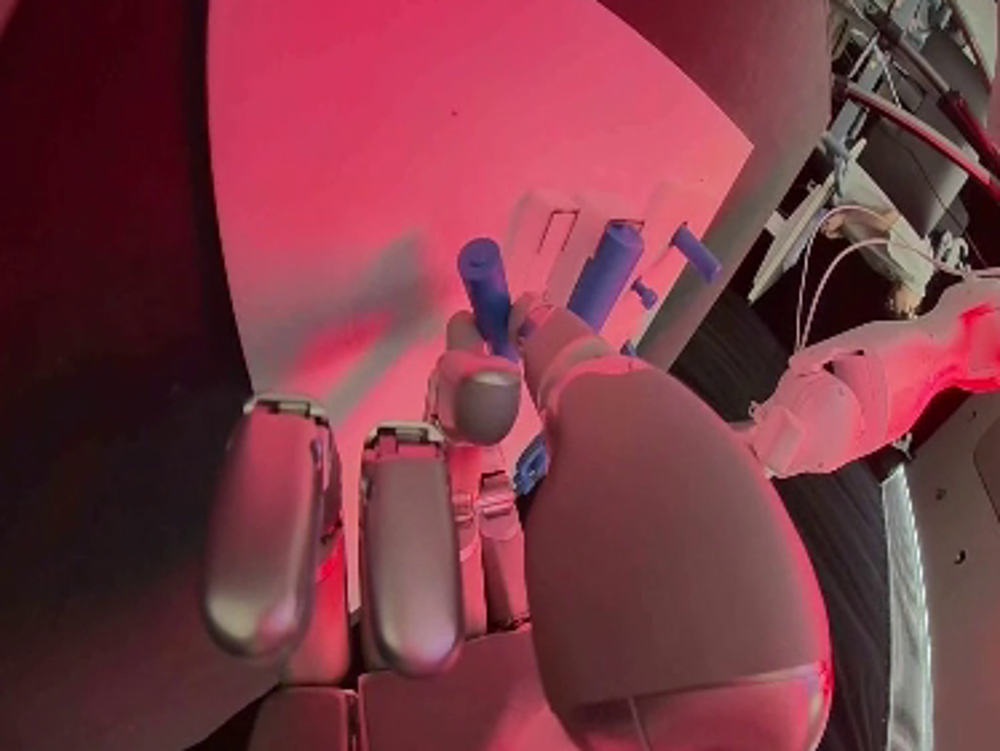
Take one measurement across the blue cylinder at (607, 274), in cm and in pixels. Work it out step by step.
Real size ≈ 2.3 cm
Edge pixels: (586, 262), (628, 286)
Apparent size = √((628 − 586)² + (286 − 262)²) = 48 px
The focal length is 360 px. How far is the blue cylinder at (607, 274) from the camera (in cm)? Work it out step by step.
Depth = focal length × real size / apparent size = 360 × 2.3 / 48 = 17.2 cm
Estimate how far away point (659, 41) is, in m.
0.117
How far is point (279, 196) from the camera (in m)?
0.068
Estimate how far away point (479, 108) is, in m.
0.092
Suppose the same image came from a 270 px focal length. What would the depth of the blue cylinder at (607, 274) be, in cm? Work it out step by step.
Depth = focal length × real size / apparent size = 270 × 2.3 / 48 = 12.9 cm
